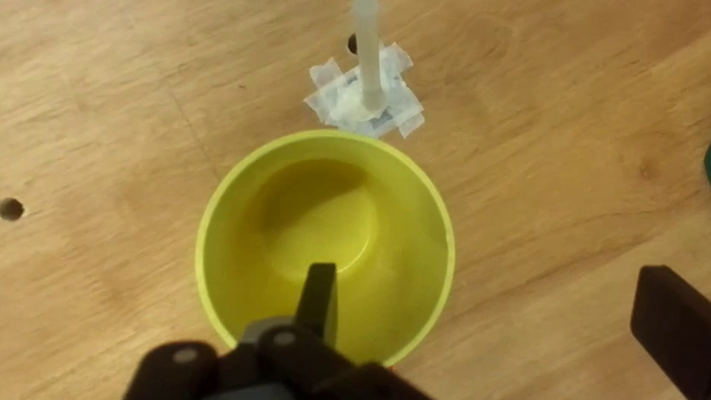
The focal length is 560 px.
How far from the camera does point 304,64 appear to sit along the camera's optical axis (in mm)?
244

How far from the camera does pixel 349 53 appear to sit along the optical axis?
246 mm

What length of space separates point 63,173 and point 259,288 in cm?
9.6

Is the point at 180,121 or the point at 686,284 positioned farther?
the point at 180,121

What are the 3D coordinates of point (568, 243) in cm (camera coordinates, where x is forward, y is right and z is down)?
(26.5, 10.3, 2.1)

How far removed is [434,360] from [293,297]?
3.01 inches

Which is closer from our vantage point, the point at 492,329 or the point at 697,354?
the point at 697,354

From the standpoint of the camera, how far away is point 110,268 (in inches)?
9.52

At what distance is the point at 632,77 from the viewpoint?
0.856 ft

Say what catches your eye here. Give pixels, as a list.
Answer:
- thin pale stick (369, 56)

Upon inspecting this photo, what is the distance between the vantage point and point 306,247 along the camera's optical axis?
24.9 cm

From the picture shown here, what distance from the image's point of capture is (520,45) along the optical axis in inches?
9.98

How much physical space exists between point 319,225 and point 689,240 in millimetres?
185

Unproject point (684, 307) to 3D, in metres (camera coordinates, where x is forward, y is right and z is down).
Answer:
(0.130, 0.079, 0.026)

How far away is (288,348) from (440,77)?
0.563ft

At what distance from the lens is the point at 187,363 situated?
10.5 cm

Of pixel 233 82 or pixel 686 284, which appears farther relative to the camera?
pixel 233 82

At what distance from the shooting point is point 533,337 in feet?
0.88
